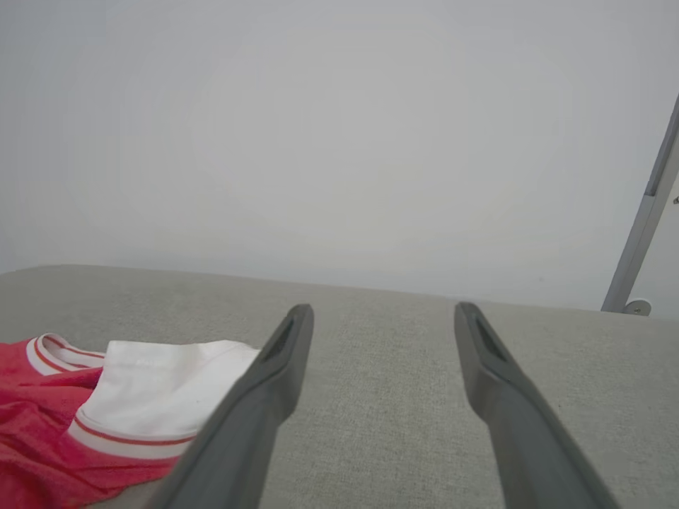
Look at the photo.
what depth is pixel [606, 372] at
(in centimetres) Just the number. Answer: 29.2
How far back from the lens is pixel [290, 349]? (in centimetres) Just the number. Answer: 9.1
In this image, which is closer: pixel [676, 404] or pixel [35, 281]? Answer: pixel [676, 404]
Could you check which is nearer to the camera, pixel [157, 293] or pixel [373, 432]? Answer: pixel [373, 432]
